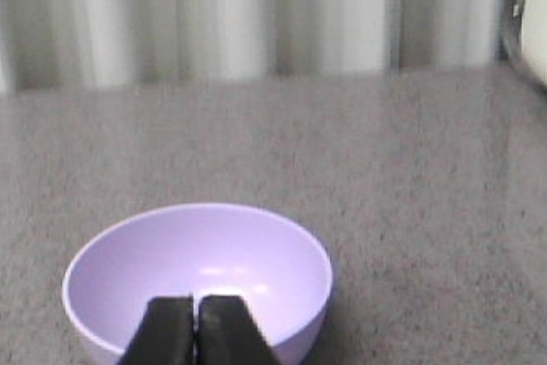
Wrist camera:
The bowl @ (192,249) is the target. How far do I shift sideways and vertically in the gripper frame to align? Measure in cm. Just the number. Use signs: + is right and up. (0.1, -15.2)
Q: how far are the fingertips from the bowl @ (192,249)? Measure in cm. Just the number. 35.1
